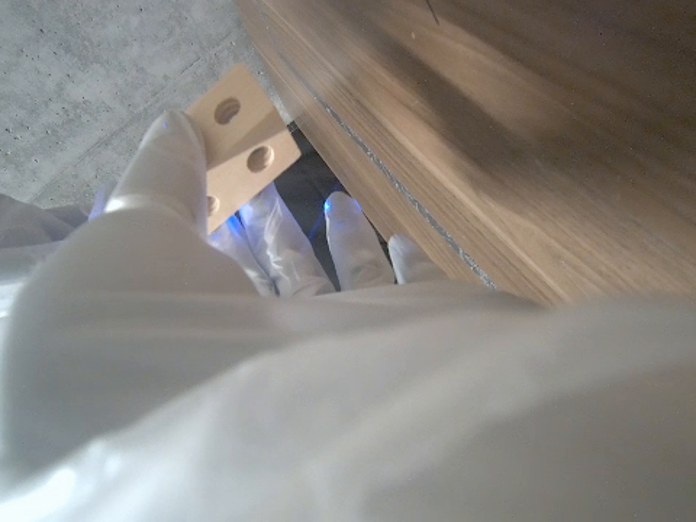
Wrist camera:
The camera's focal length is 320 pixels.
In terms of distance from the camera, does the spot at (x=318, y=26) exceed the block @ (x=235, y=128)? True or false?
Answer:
true
